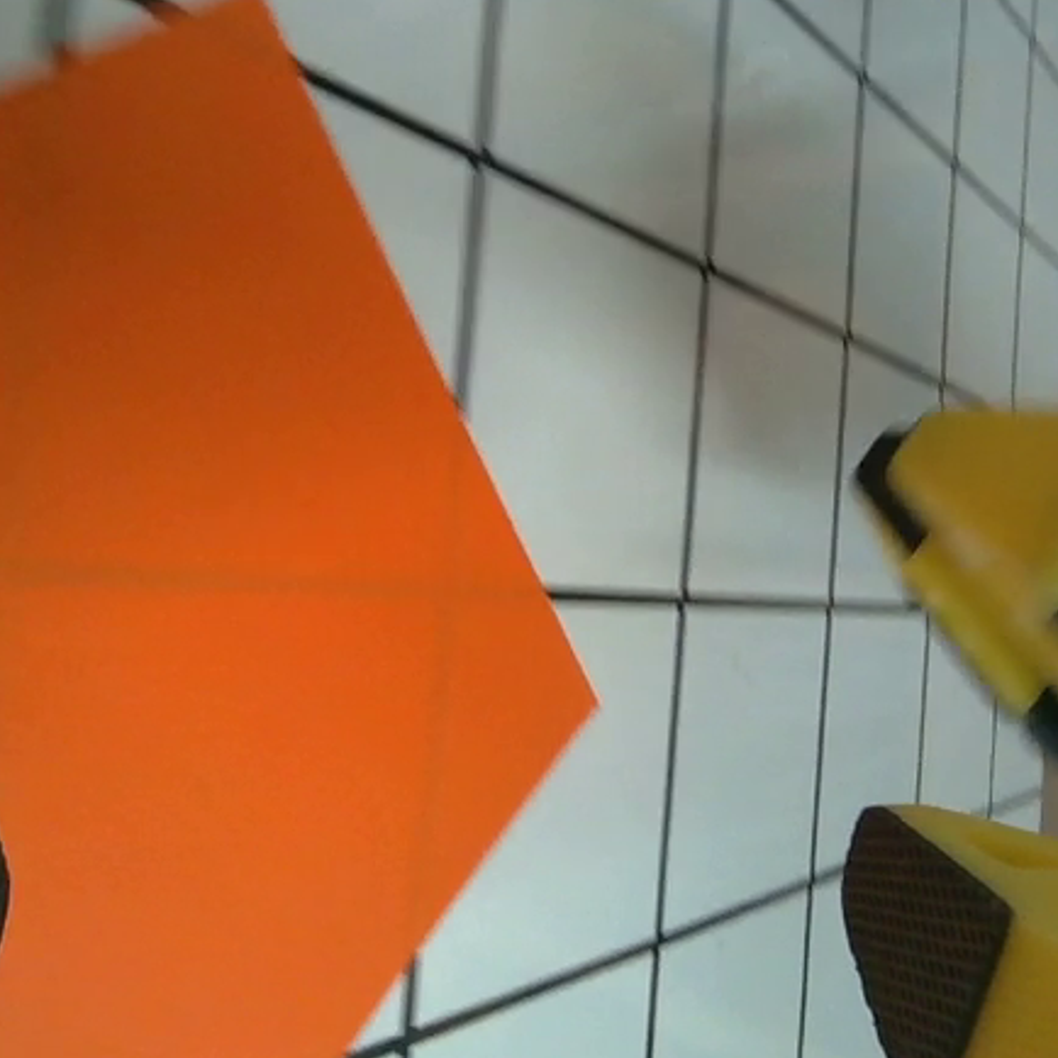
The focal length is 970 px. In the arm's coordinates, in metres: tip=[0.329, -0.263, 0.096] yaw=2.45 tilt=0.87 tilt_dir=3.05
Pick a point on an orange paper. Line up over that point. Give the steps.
Orange paper: pixel (64, 500)
Where the gripper would land: (44, 702)
Gap right in the image ≈ 0.004 m
Gap up in the image ≈ 0.033 m
Image right, in the arm's axes = (cos(yaw), sin(yaw)) = (cos(2.45), sin(2.45)) = (-0.770, 0.638)
Image up, in the arm's axes = (-sin(yaw), cos(yaw)) = (-0.638, -0.770)
Move = gap right × image right + gap up × image up = 0.004 × (-0.770, 0.638) + 0.033 × (-0.638, -0.770) = (-0.024, -0.023) m
Target = tip + move = (0.329, -0.263) + (-0.024, -0.023) = (0.305, -0.286) m
Length of the move = √((-0.024)² + (-0.023)²) = 0.033 m
Already lined up (within 0.02 m)? 0.033 ≥ 0.02, so no
